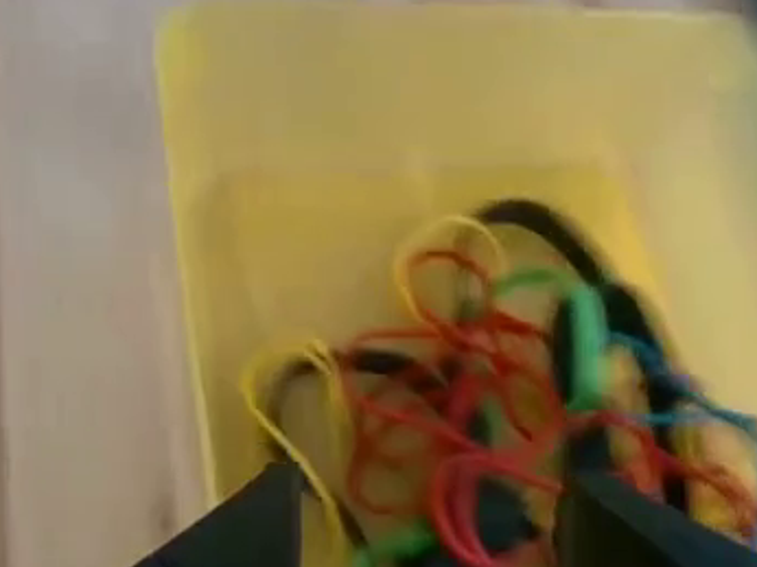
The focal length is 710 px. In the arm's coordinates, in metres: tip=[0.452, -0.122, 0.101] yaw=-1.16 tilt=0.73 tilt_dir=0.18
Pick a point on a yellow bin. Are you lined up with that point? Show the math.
Yellow bin: at (364, 117)
Where the gripper would land if lowered vertically: (343, 548)
Offset right in the image ≈ -0.001 m
Offset up in the image ≈ 0.124 m
Image right, in the arm's axes = (cos(yaw), sin(yaw)) = (cos(-1.16), sin(-1.16)) = (0.399, -0.917)
Image up, in the arm's axes = (-sin(yaw), cos(yaw)) = (0.917, 0.399)
Move = offset right * image right + offset up * image up = -0.001 * (0.399, -0.917) + 0.124 * (0.917, 0.399) = (0.113, 0.050) m
New position = tip + move = (0.452, -0.122) + (0.113, 0.050) = (0.565, -0.072) m
Distance to move = sqrt(0.113^2 + 0.050^2) = 0.124 m
Lined up (within 0.02 m)? 0.124 >= 0.02, so no
